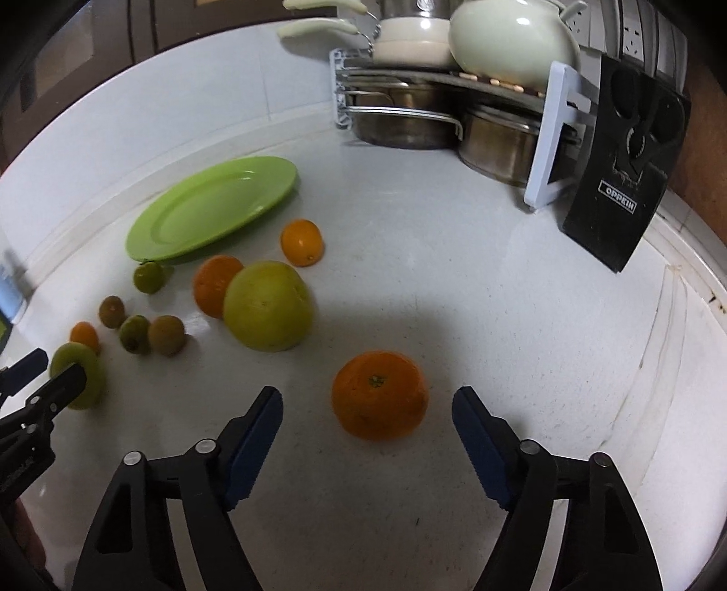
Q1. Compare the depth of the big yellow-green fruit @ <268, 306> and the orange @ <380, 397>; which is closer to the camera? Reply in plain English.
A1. The nearer to the camera, of the big yellow-green fruit @ <268, 306> and the orange @ <380, 397>, is the orange.

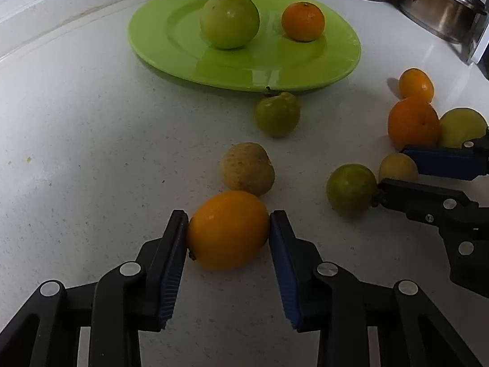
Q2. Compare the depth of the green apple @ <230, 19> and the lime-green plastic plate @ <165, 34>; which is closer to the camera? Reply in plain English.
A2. The nearer to the camera, of the green apple @ <230, 19> and the lime-green plastic plate @ <165, 34>, is the green apple.

